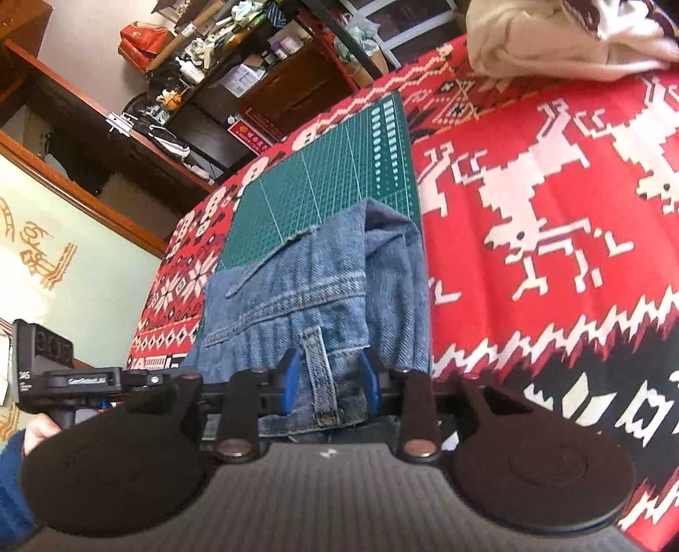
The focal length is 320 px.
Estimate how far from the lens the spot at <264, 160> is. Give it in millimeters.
~543 millimeters

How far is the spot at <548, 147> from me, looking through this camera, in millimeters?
~174 millimeters

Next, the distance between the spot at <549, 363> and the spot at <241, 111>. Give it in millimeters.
~1824 millimeters

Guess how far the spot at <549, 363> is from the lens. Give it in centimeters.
~12.5 centimeters

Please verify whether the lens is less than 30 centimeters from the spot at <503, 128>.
Yes

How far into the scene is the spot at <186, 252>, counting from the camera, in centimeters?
~58.7 centimeters

